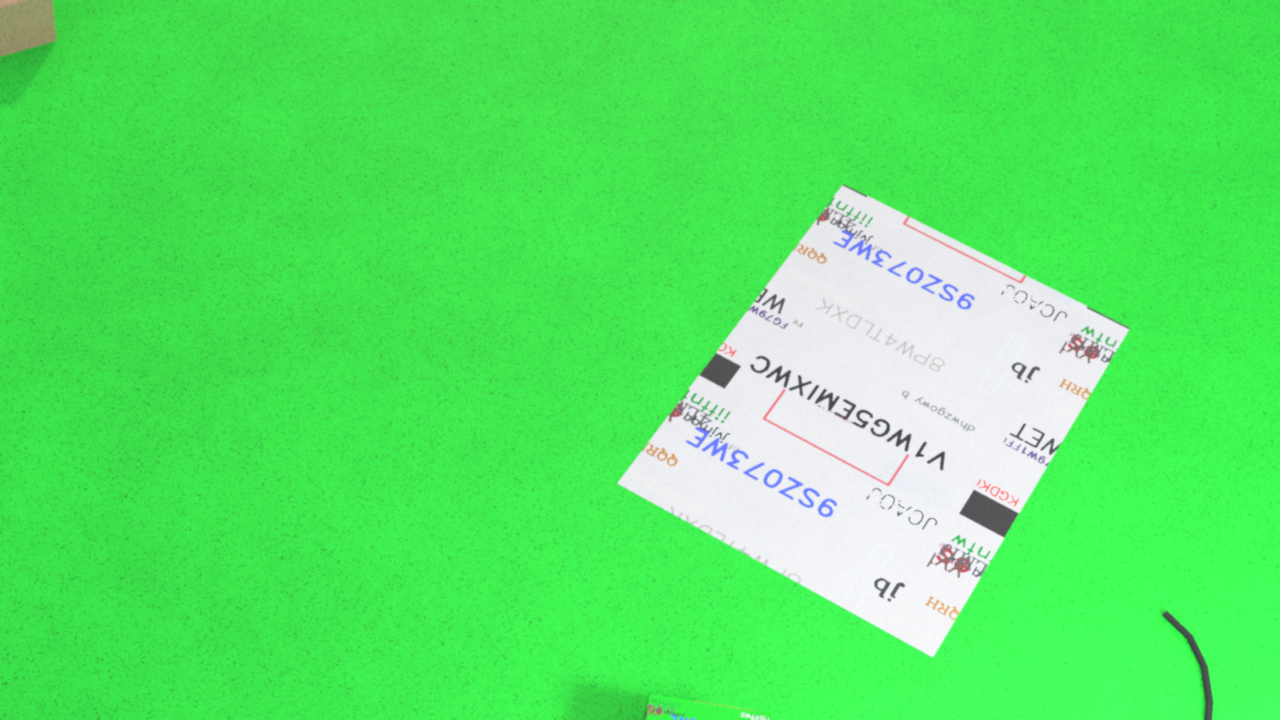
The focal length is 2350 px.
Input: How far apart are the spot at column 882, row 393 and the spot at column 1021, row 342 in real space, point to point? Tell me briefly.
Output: My estimate is 0.11 meters.
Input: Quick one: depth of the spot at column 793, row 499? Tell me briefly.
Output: Around 1.39 meters.
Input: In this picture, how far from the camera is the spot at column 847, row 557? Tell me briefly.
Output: Close to 1.37 meters.
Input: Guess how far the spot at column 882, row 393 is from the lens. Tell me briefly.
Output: Depth: 1.45 meters.
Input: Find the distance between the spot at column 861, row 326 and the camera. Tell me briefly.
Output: It's 1.48 meters away.
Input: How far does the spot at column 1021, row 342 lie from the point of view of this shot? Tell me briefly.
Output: That's 1.49 meters.
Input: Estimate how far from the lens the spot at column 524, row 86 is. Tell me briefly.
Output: 1.58 meters.
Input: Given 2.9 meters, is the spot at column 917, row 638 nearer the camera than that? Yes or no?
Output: yes
